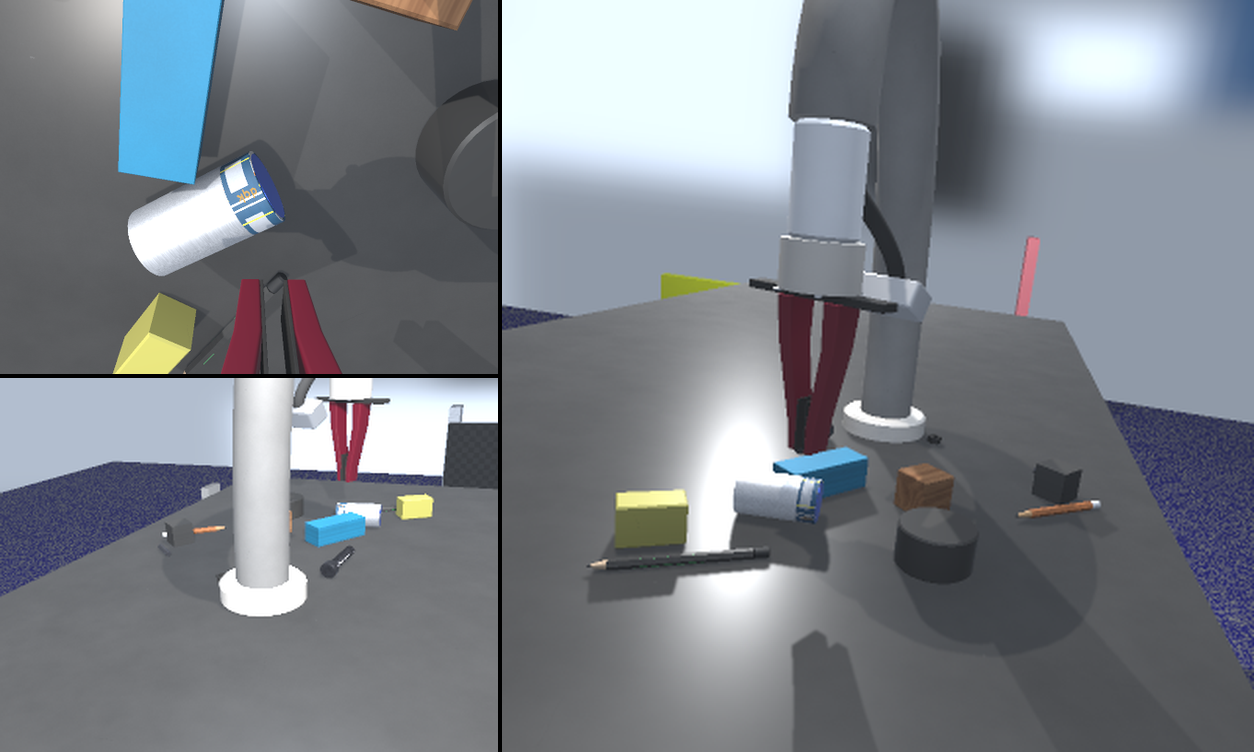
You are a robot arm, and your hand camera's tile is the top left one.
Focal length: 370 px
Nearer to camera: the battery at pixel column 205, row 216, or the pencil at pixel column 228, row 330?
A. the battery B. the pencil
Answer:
A
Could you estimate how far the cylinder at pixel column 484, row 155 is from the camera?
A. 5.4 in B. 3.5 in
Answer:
A
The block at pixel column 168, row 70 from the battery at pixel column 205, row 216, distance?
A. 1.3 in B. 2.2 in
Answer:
B
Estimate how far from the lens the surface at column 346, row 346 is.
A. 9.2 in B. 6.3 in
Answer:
A
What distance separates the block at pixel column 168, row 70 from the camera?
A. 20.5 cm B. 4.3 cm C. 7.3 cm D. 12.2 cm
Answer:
D
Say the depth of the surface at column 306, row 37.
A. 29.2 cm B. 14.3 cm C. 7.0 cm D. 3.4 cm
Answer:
B
